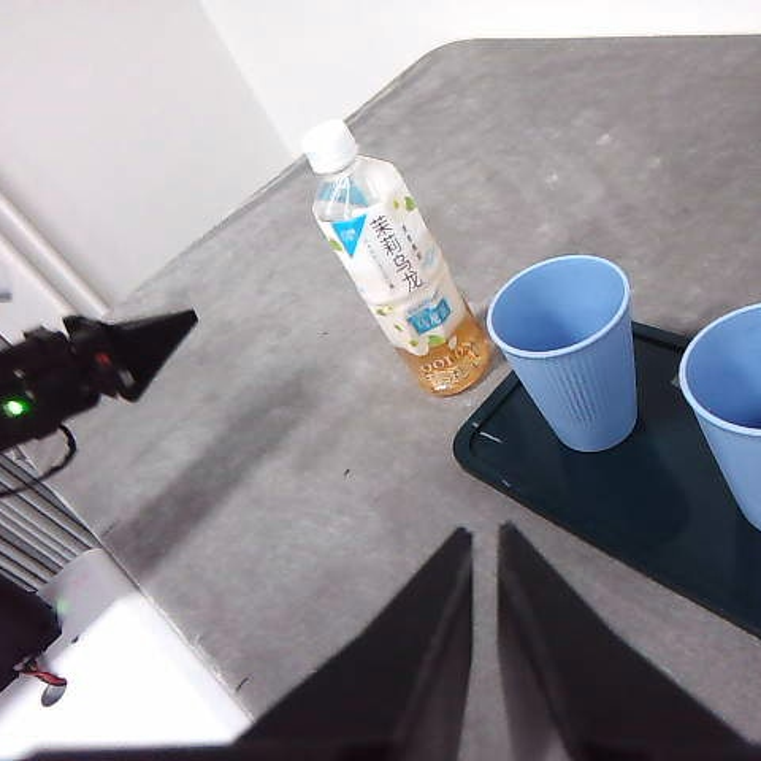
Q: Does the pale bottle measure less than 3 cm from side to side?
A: No
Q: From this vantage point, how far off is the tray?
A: The estimated depth of the tray from the camera is 40.2 cm.
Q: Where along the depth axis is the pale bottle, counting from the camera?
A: From where the picture was taken, the pale bottle is about 44.5 cm away.
